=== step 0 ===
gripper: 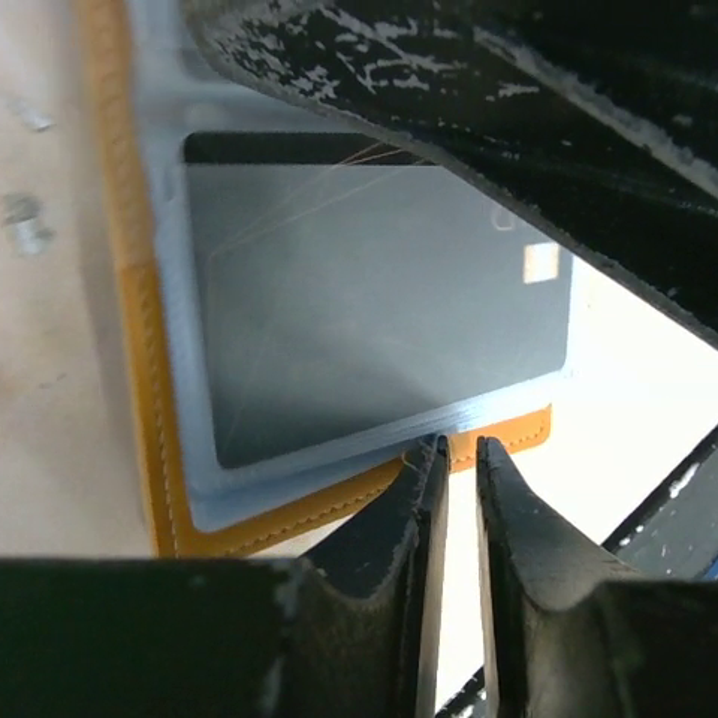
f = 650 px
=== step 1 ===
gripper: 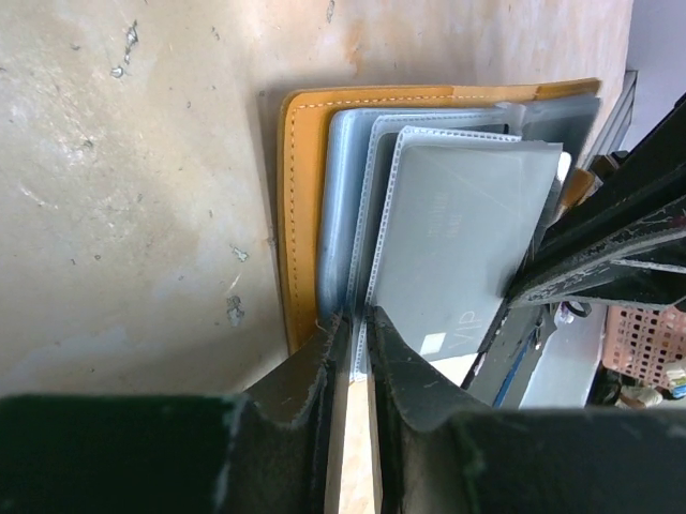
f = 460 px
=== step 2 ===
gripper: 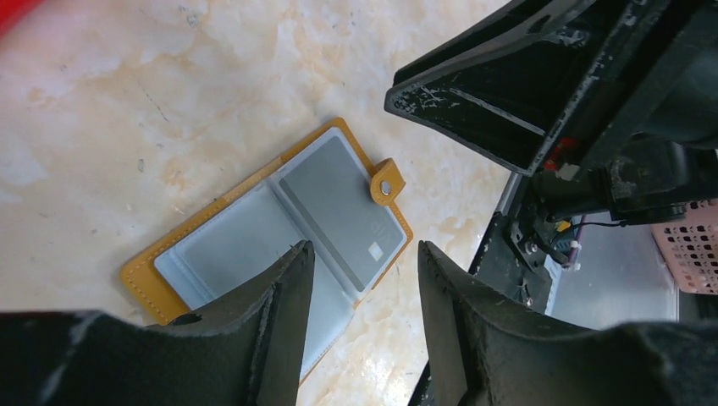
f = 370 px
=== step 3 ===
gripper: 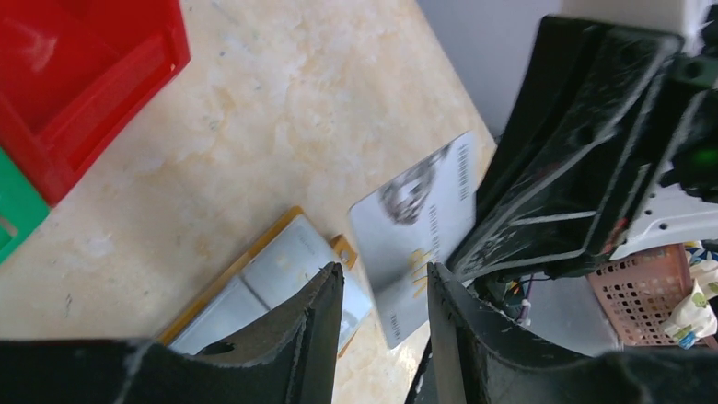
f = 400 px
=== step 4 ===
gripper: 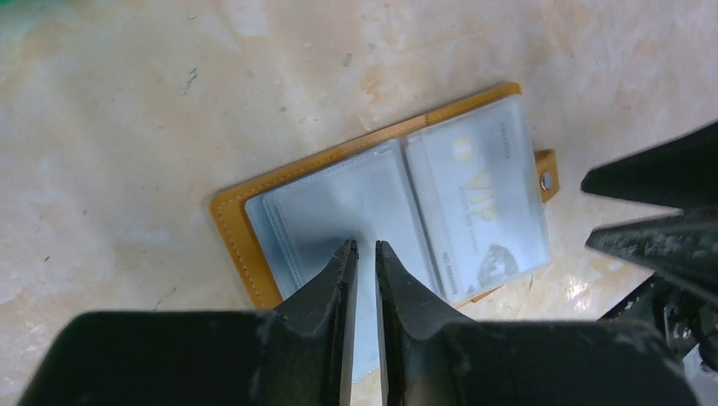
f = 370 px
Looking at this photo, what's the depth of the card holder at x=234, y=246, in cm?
Looking through the camera, the card holder at x=234, y=246 is about 14.0 cm away.
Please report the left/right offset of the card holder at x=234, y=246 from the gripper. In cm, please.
Seen from the wrist camera, the card holder at x=234, y=246 is offset from the fingertips by 5.0 cm left.
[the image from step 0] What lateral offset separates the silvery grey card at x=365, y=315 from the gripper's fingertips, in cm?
Measured sideways from the fingers, the position of the silvery grey card at x=365, y=315 is 1.8 cm left.
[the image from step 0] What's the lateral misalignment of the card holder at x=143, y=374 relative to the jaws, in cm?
For the fingers to line up with the card holder at x=143, y=374, the hand should shift 5.1 cm left.
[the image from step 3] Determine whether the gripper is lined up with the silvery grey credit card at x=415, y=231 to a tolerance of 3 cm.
yes
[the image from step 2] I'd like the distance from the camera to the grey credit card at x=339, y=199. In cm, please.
The camera is separated from the grey credit card at x=339, y=199 by 22.3 cm.
